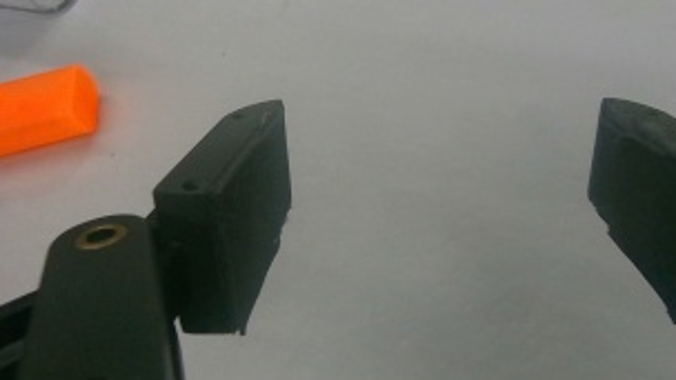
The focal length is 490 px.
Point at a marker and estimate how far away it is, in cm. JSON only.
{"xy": [23, 114], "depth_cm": 15.1}
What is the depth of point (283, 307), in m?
0.130
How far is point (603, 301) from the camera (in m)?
0.126
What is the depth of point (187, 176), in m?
0.072
